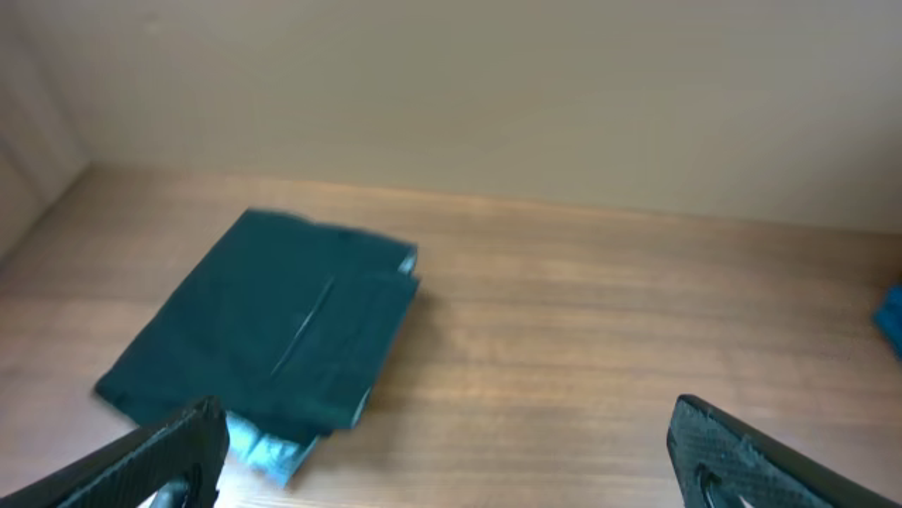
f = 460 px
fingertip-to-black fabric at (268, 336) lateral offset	Left: 198 mm
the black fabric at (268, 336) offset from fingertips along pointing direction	330 mm
